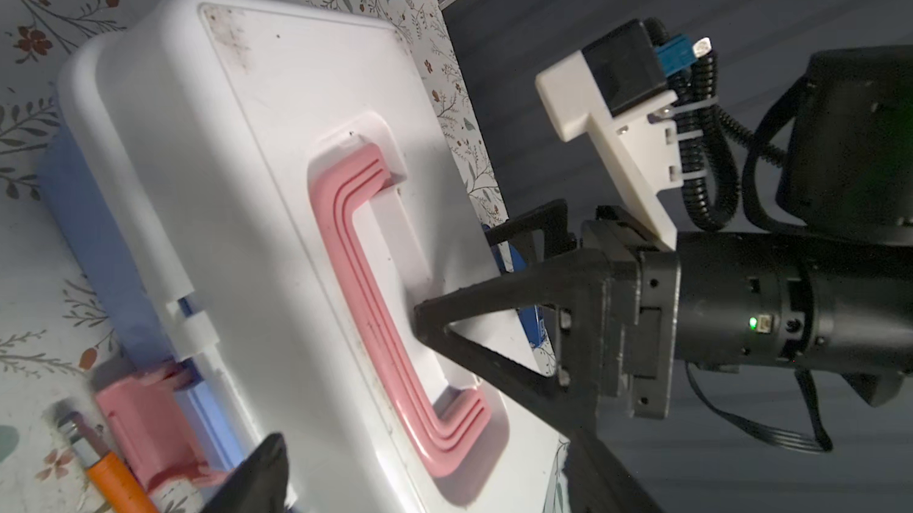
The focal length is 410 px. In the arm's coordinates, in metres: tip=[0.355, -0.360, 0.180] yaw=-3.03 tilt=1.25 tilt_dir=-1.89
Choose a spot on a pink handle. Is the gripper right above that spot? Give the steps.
Pink handle: pixel (380, 309)
Spot straight below the gripper: (136, 480)
Gap right in the image ≈ 0.017 m
Gap up in the image ≈ 0.046 m
Image right, in the arm's axes = (cos(yaw), sin(yaw)) = (cos(-3.03), sin(-3.03)) = (-0.994, -0.111)
Image up, in the arm's axes = (-sin(yaw), cos(yaw)) = (0.111, -0.994)
Move = gap right × image right + gap up × image up = 0.017 × (-0.994, -0.111) + 0.046 × (0.111, -0.994) = (-0.012, -0.048) m
New position = tip + move = (0.355, -0.360) + (-0.012, -0.048) = (0.343, -0.408) m
Distance to move = √((-0.012)² + (-0.048)²) = 0.049 m
Lined up (within 0.02 m)? 0.049 ≥ 0.02, so no
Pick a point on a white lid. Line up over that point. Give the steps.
White lid: pixel (285, 139)
Spot straight below the gripper: (136, 480)
Gap right in the image ≈ -0.033 m, after correcting for the viewing angle (in raw pixels, the point is right of the landing spot)
Gap up in the image ≈ 0.085 m
Image right, in the arm's axes = (cos(yaw), sin(yaw)) = (cos(-3.03), sin(-3.03)) = (-0.994, -0.111)
Image up, in the arm's axes = (-sin(yaw), cos(yaw)) = (0.111, -0.994)
Move = gap right × image right + gap up × image up = -0.033 × (-0.994, -0.111) + 0.085 × (0.111, -0.994) = (0.042, -0.081) m
New position = tip + move = (0.355, -0.360) + (0.042, -0.081) = (0.397, -0.441) m
Distance to move = √(0.042² + (-0.081)²) = 0.091 m
Lined up before the move (within 0.02 m)? 0.091 ≥ 0.02, so no
